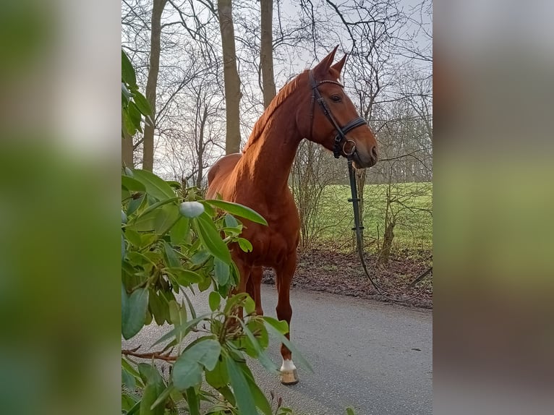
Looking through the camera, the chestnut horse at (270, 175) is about 330.3 cm away.
